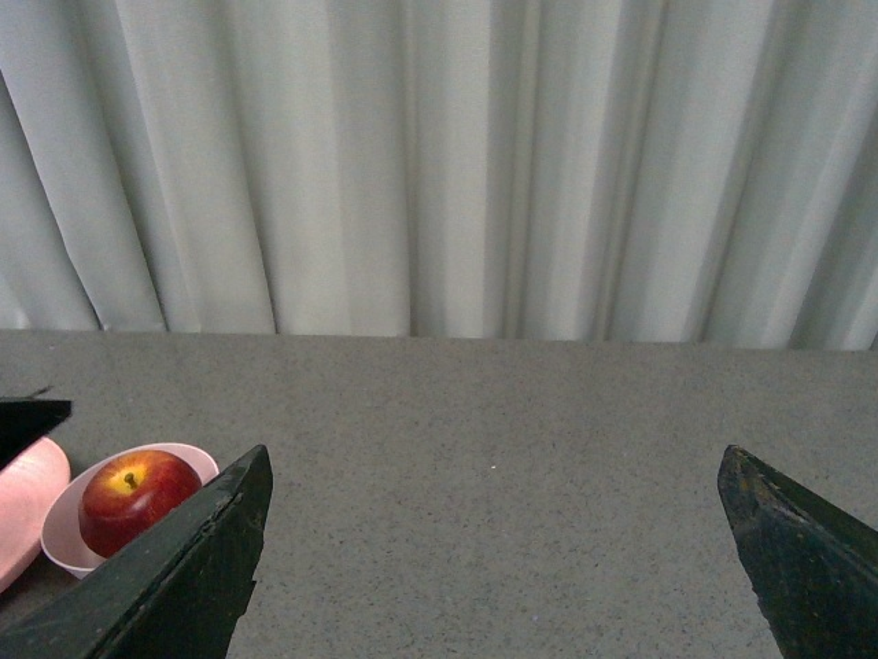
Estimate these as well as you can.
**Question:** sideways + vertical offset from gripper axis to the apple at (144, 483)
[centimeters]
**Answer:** 21.1 left and 20.4 down

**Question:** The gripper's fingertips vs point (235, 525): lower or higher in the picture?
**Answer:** Higher.

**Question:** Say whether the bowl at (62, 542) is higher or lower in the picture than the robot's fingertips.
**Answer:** Lower.

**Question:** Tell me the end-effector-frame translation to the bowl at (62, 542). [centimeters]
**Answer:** 28.4 left, 25.8 down and 18.9 forward

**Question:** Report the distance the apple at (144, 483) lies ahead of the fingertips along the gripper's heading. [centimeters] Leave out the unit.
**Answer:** 19.4

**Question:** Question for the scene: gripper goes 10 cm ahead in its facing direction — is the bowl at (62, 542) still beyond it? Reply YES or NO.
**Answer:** YES.

